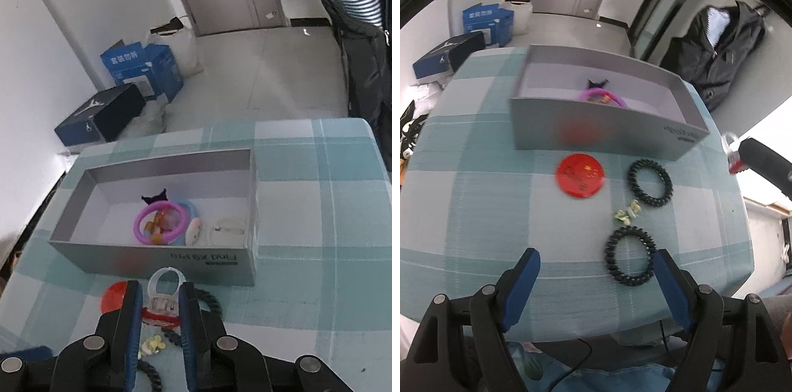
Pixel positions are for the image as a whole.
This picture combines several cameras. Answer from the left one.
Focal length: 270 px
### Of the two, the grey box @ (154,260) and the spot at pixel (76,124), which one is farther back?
Of the grey box @ (154,260) and the spot at pixel (76,124), the one sitting further away is the spot at pixel (76,124).

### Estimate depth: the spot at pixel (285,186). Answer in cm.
The spot at pixel (285,186) has a depth from the camera of 26.8cm.

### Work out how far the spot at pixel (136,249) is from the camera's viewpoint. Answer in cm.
Seen from the camera, the spot at pixel (136,249) lies at a depth of 19.6cm.

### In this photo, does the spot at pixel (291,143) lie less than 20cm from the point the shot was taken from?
No

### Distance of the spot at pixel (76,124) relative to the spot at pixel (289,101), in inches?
From the spot at pixel (289,101) to the spot at pixel (76,124) it is 36.1in.

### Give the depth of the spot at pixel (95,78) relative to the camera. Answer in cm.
The spot at pixel (95,78) sits 128.5cm from the camera.

